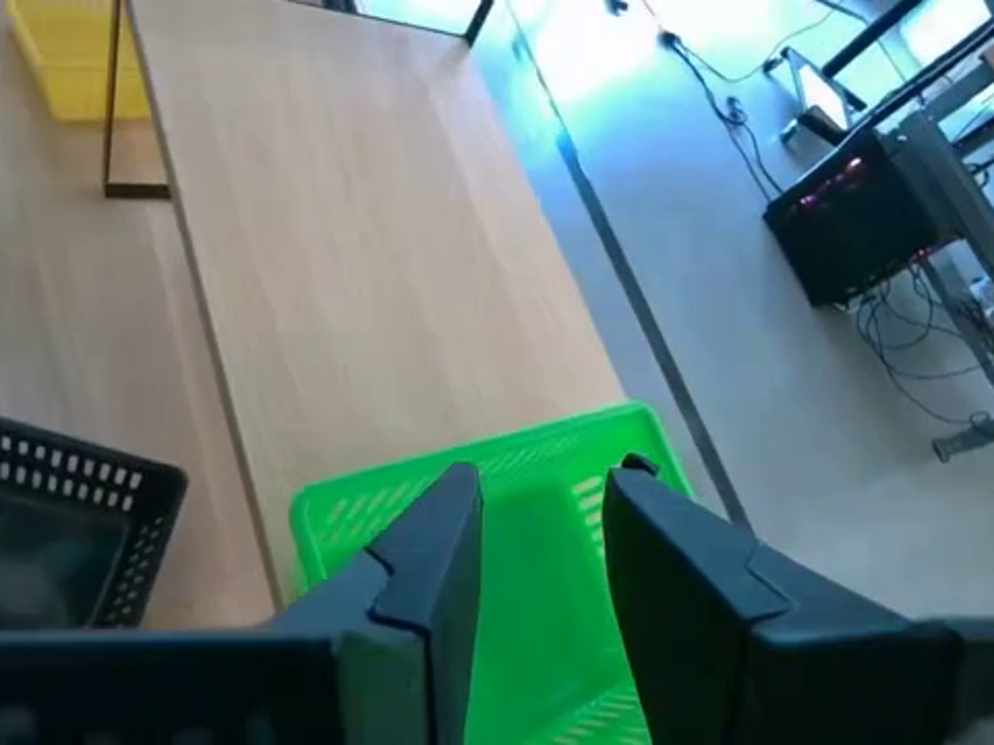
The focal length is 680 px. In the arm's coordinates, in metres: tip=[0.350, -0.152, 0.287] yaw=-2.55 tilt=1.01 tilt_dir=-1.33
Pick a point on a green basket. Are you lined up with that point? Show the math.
Green basket: at (510, 543)
Going straight down, the gripper lands at: (214, 693)
Error right in the image ≈ 0.084 m
Error up in the image ≈ 0.047 m
Image right, in the arm's axes = (cos(yaw), sin(yaw)) = (cos(-2.55), sin(-2.55)) = (-0.830, -0.558)
Image up, in the arm's axes = (-sin(yaw), cos(yaw)) = (0.558, -0.830)
Move = error right × image right + error up × image up = 0.084 × (-0.830, -0.558) + 0.047 × (0.558, -0.830) = (-0.043, -0.086) m
Goal = tip + move = (0.350, -0.152) + (-0.043, -0.086) = (0.307, -0.238) m
Distance to move = √((-0.043)² + (-0.086)²) = 0.096 m
Lined up (within 0.02 m)? 0.096 ≥ 0.02, so no
